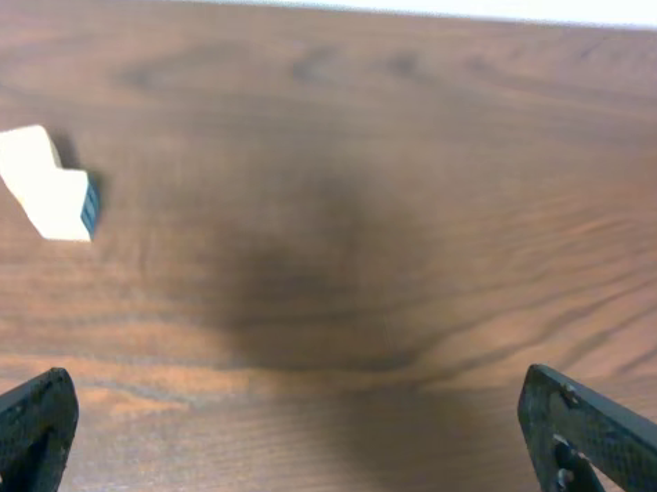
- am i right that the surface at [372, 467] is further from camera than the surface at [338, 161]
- No.
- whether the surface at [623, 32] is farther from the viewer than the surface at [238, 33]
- Yes.
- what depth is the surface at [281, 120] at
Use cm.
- Roughly 35.1 cm.
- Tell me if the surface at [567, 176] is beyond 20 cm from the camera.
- Yes.
